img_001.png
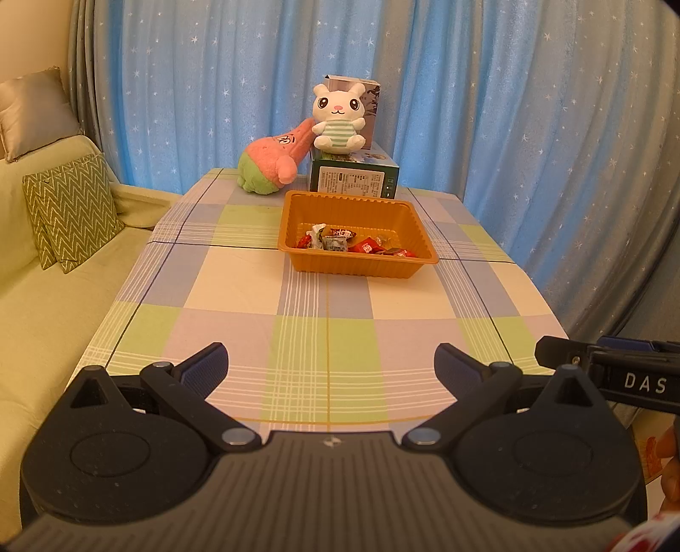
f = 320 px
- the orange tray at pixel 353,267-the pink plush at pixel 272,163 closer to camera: the orange tray
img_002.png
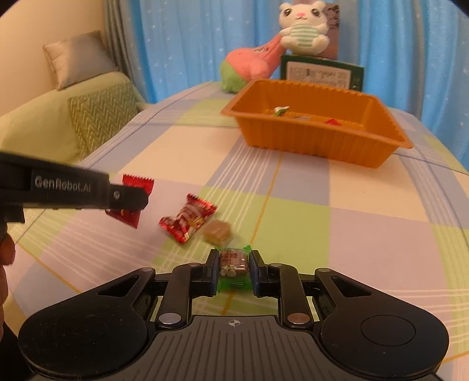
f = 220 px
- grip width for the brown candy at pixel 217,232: 1 inch
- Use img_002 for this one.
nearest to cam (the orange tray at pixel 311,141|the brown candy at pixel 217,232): the brown candy
